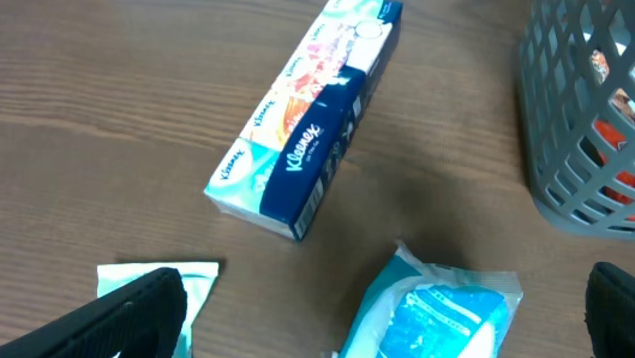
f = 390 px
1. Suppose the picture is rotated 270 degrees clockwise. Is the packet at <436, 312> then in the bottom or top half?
top
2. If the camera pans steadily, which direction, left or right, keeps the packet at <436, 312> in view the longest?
right
